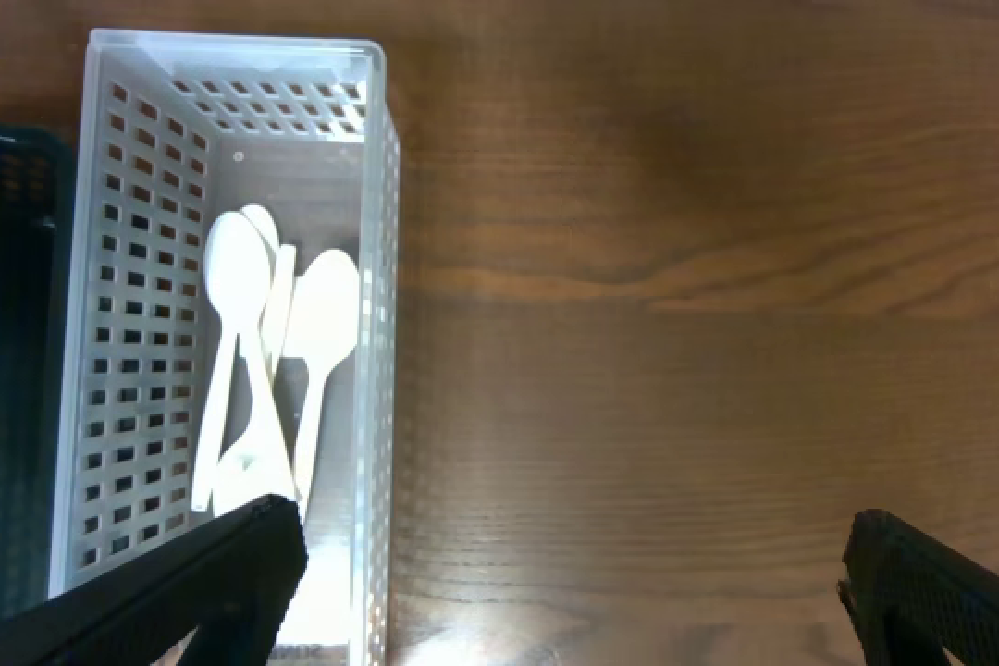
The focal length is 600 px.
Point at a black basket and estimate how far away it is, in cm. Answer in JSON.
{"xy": [26, 156], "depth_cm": 27.8}
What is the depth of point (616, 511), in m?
0.344
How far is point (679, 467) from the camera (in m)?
0.347
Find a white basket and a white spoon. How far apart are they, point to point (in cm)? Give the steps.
White basket: at (235, 121), depth ≈ 32.0 cm
White spoon: at (326, 298), depth ≈ 33.2 cm
Gap across the image ≈ 10.5 cm
Depth gap = 33.2 - 32.0 = 1.2 cm
Straight-line distance = sqrt(gap across the image^2 + depth gap^2) = sqrt(10.5^2 + 1.2^2) = 10.6 cm
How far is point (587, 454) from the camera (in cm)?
34.5
